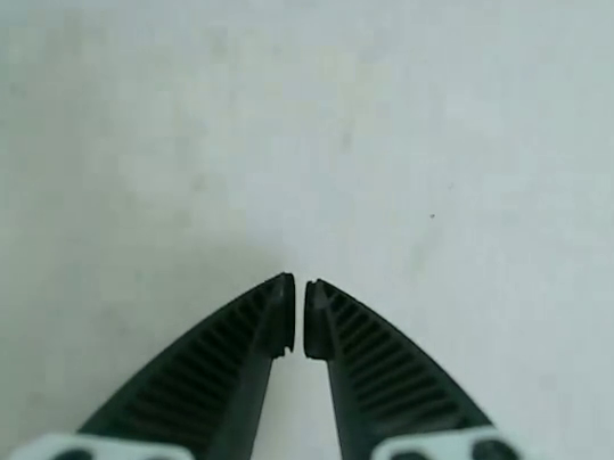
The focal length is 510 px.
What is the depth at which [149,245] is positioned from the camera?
15.2cm

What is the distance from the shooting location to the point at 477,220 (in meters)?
0.156

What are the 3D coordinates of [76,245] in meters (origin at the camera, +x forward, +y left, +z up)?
(0.151, 0.066, -0.004)

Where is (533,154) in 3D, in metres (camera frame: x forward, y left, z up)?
(0.161, -0.072, 0.024)

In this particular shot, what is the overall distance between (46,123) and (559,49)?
16.5 centimetres

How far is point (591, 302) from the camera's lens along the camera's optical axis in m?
0.152

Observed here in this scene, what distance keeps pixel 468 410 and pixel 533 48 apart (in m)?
0.131

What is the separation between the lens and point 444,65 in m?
0.166

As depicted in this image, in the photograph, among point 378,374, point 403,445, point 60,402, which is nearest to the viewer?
point 403,445

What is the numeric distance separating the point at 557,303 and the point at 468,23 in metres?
0.095

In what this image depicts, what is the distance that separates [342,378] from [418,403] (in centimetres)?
1.6

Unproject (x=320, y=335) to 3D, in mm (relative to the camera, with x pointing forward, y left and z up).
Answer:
(119, -3, -24)

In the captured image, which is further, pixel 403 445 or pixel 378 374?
pixel 378 374

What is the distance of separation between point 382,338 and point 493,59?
0.109m

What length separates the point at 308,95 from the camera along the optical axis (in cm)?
16.3

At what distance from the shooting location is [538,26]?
6.70 inches

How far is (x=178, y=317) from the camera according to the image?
14.7 cm

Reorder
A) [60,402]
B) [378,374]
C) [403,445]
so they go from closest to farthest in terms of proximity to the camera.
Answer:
[403,445], [378,374], [60,402]

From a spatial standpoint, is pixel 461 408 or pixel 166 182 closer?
pixel 461 408

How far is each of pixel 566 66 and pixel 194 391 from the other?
0.154 meters

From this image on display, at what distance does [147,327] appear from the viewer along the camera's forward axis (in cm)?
14.6

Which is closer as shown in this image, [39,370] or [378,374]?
[378,374]

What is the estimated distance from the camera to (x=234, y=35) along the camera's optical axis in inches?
6.52
